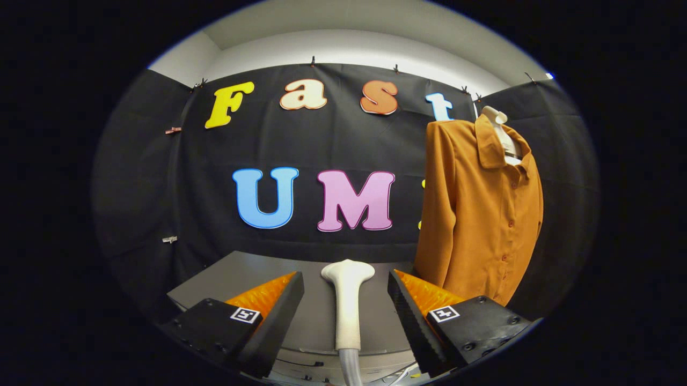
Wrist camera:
Distance of the orange button-up shirt at (480, 214) relative to the grey table at (236, 273) in cm? Tell me briefly. -> About 58.3cm, straight-line.
What's the distance to the orange button-up shirt at (480, 214) from the camera position in cm? Tell me briefly. -> 27.8cm or so.
Depth reading at the grey table at (236, 273) in cm? Tell me briefly. -> Close to 34.5cm.
In this picture, how far from the camera is pixel (307, 132) in cm? Tell me briefly. -> Maybe 74.7cm.
camera to pixel (291, 104) distance pls
Answer in cm. Tell me briefly. -> The depth is 71.8cm.
depth from camera for pixel (213, 131)
Answer in cm. Tell me briefly. -> 67.5cm from the camera.
Pixel (402, 221) and pixel (253, 283): which is further from the camera? Tell me briefly. -> Pixel (402, 221) is further away.
Checking: how far is pixel (360, 89) from my camera right now in cm? Tell me briefly. -> 73.4cm or so.
